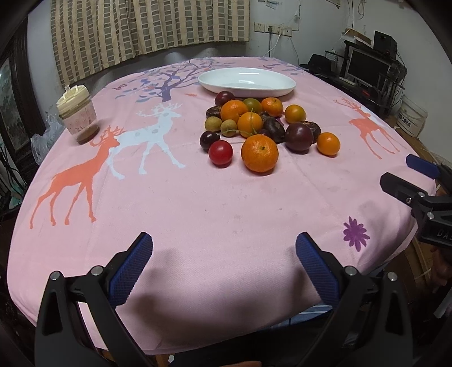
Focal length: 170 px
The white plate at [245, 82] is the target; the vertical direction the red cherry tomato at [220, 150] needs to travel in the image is up.
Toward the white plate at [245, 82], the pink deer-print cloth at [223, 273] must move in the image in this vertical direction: up.
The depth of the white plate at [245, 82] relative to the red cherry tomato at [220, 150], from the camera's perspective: farther.
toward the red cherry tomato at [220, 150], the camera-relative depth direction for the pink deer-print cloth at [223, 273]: farther
